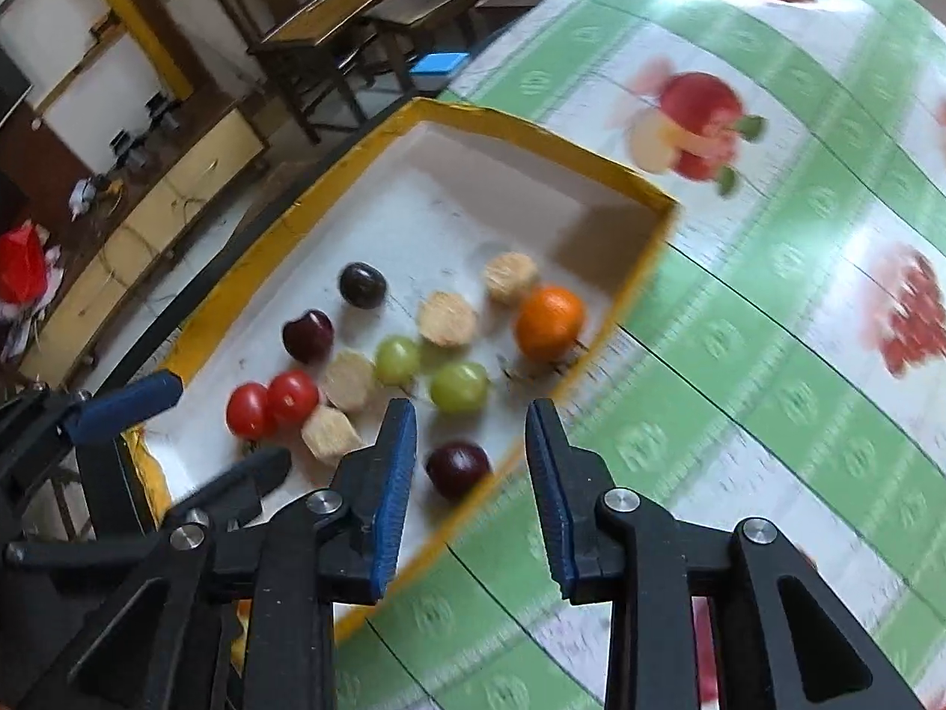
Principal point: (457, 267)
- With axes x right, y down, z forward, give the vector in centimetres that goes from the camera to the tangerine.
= (3.7, 1.3, 19.7)
